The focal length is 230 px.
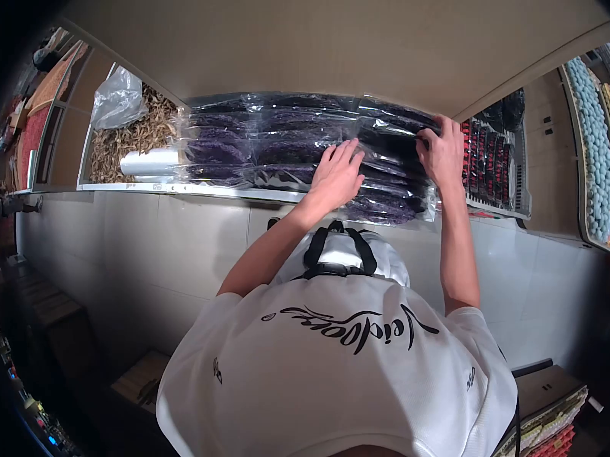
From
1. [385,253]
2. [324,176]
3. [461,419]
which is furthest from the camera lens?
[385,253]

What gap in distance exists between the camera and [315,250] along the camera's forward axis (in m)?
0.495

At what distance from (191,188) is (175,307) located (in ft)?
6.279

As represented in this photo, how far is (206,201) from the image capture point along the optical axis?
1692mm

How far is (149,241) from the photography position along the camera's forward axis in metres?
1.934

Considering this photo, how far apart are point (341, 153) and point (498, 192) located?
452mm

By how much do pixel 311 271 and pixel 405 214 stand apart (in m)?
0.255

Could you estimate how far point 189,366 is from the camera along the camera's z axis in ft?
0.618

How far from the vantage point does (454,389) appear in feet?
0.489

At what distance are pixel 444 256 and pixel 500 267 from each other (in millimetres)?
1918

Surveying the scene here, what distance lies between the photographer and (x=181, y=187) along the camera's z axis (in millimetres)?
648

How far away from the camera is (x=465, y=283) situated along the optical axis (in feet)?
1.153

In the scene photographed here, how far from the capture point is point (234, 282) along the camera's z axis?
0.394m

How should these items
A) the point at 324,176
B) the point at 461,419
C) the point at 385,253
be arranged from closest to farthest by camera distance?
the point at 461,419 → the point at 324,176 → the point at 385,253

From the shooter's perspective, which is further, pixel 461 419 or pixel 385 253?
pixel 385 253

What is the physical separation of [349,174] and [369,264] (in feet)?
0.596

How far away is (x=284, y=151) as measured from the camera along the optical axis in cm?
52.4

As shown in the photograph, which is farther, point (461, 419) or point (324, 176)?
point (324, 176)

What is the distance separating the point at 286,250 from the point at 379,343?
0.243m

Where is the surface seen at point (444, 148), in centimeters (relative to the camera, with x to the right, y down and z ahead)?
(23.9, -14.6, 34.0)

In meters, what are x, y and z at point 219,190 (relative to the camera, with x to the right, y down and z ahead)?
(-0.246, -0.109, 0.634)

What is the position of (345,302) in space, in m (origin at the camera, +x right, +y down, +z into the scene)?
(0.055, 0.102, 0.306)
